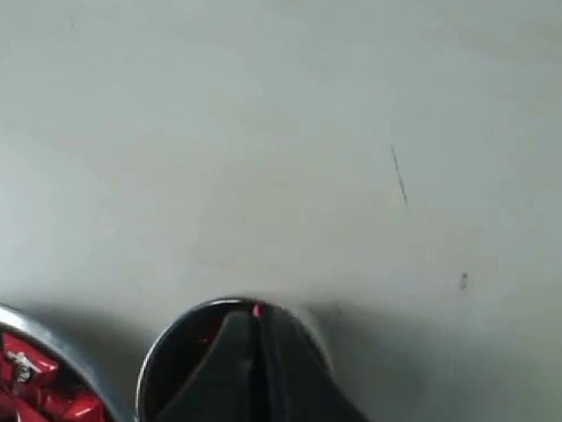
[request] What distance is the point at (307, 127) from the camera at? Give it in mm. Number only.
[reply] 279
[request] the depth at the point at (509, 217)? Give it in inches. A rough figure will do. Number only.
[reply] 10
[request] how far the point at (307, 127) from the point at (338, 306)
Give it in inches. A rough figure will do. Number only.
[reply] 4
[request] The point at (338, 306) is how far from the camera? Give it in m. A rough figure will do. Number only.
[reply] 0.26
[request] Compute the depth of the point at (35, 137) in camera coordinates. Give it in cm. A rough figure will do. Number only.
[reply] 29
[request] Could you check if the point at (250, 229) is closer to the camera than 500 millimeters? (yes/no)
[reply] yes
